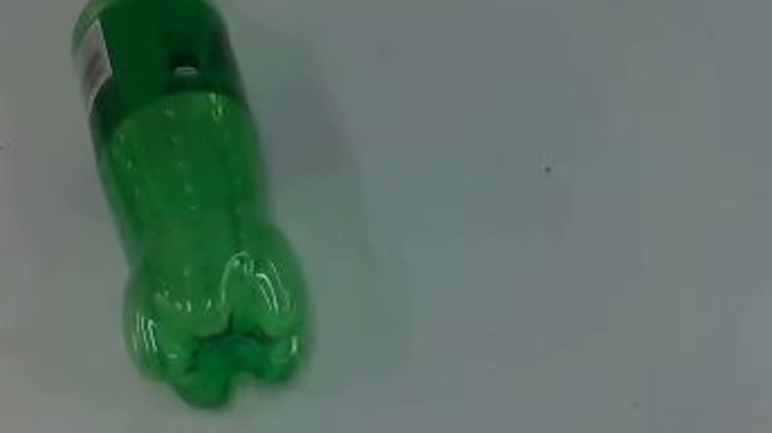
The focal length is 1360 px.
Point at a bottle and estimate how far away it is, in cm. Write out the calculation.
Location: (216, 301)
Endpoints: (99, 167), (256, 139)
Apparent size = √((256 - 99)² + (167 - 139)²) = 159 px
True size ≈ 5.5 cm
Distance = focal length × true size / apparent size = 1360 × 5.5 / 159 = 47.0 cm
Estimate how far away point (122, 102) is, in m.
0.483
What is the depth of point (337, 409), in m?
0.462
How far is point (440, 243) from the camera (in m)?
0.509
